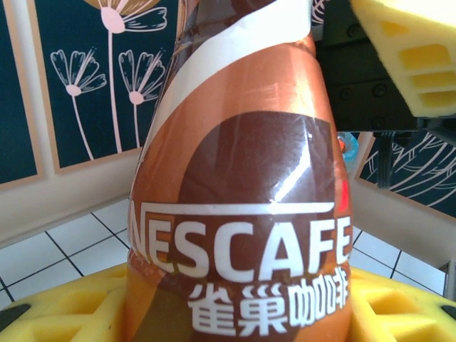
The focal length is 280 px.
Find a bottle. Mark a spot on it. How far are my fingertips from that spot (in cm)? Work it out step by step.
Where the fingertips would meet: at (230, 275), depth ≈ 9.4 cm
Bottle: at (239, 219), depth ≈ 5.3 cm
Forward = object depth - fingertip depth = 5.3 - 9.4 = -4.1 cm
Right of the fingertips ≈ 0.1 cm
Down from the fingertips ≈ -2.6 cm
Total distance = √(forward² + right² + down²) = √((-4.1)² + 0.1² + (-2.6)²) = 4.9 cm
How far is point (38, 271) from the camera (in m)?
0.504
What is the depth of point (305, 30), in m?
0.065
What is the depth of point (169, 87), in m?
0.067
